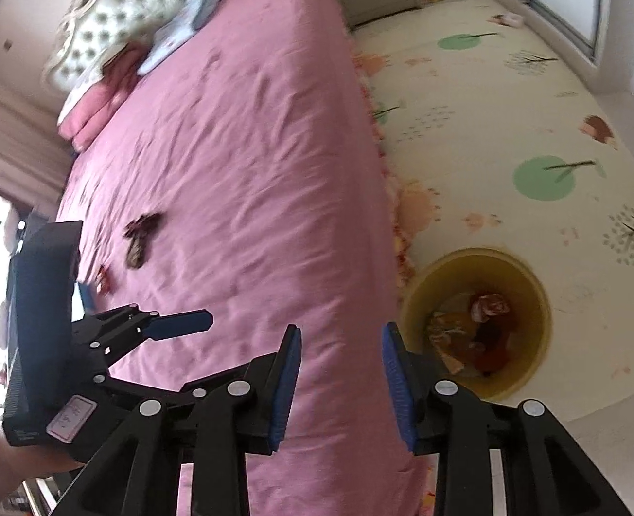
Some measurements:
Given the spot at pixel (359,322) and the spot at pixel (543,243), return the one closer to the camera.
A. the spot at pixel (543,243) B. the spot at pixel (359,322)
B
Given the spot at pixel (214,83) and the spot at pixel (435,266), return the one closer to the camera.
A. the spot at pixel (214,83) B. the spot at pixel (435,266)
B
Given the spot at pixel (238,245) and the spot at pixel (455,283), return the one closer to the camera.
A. the spot at pixel (238,245) B. the spot at pixel (455,283)
A
At what distance from the camera does the spot at pixel (585,345) appear?
A. 0.205 m B. 0.319 m C. 0.497 m
C
How far does the spot at pixel (238,245) sit from the spot at pixel (455,283)?
A. 0.873 m B. 0.474 m
B
Judging from the image, how far is the spot at pixel (543,243) from the spot at pixel (214,83)?
A. 0.941 m B. 2.059 m
A
Estimate, in the real 3D scene, the distance from the spot at pixel (435,266) to the spot at pixel (359,322).
A. 0.122 m B. 0.263 m
B
